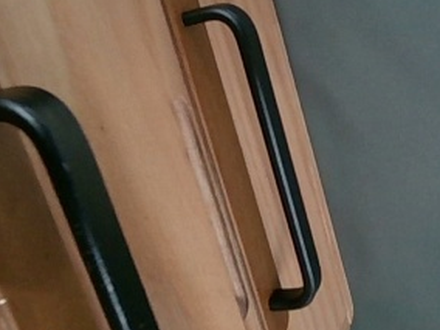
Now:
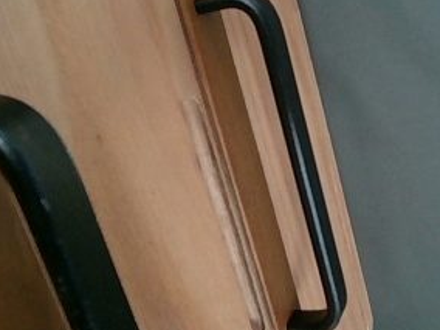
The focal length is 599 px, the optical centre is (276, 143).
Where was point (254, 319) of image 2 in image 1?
[239, 296]
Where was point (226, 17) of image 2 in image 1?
[210, 28]
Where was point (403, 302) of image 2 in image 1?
[380, 289]
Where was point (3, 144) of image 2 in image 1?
[35, 122]
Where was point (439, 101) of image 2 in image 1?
[405, 102]
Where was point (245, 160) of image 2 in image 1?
[228, 153]
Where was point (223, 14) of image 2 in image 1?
[207, 25]
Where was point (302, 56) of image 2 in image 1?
[282, 63]
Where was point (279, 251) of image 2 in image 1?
[261, 235]
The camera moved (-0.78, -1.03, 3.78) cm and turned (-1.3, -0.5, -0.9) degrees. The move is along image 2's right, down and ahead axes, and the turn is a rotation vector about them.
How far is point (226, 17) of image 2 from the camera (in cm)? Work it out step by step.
Match in image 1: (210, 28)
Lens distortion: small
Without the rotation = (210, 28) rotated by (1.3, 0.5, 0.9) degrees = (217, 13)
Shift in x = 217 - 226 = -9 px, too small to triangulate
Depth by eye ≈ 27.2 cm
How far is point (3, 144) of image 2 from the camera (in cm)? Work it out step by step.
Match in image 1: (35, 122)
Lens distortion: small
Without the rotation = (35, 122) rotated by (1.3, 0.5, 0.9) degrees = (41, 105)
Shift in y = 105 - 144 = -39 px
Pixels from centre = 105 - 143 = -38 px
Depth = (focal length * move down - pixels from centre * move ahead) / shift = (599 * (-1.03) - (-38) * 3.78) / (-39) = (-616.97 - (-143.64)) / (-39) = -473.33 / (-39) = 12.1 cm
